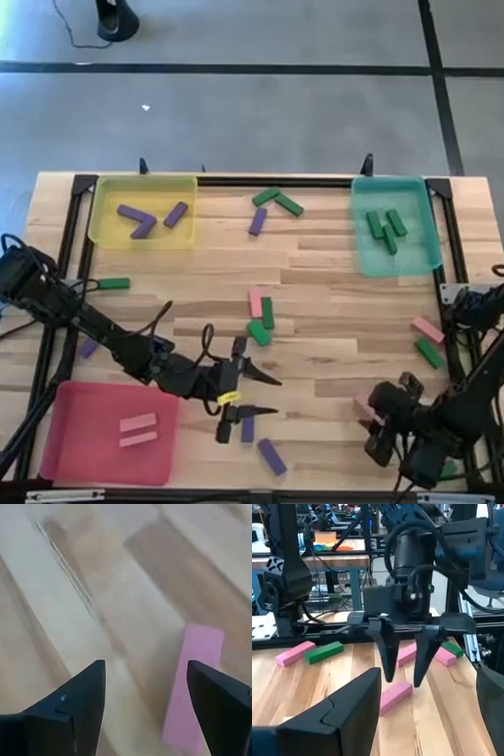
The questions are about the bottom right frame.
### The gripper tips — how far from the pink block at <394, 696>?
That's about 27.0 centimetres.

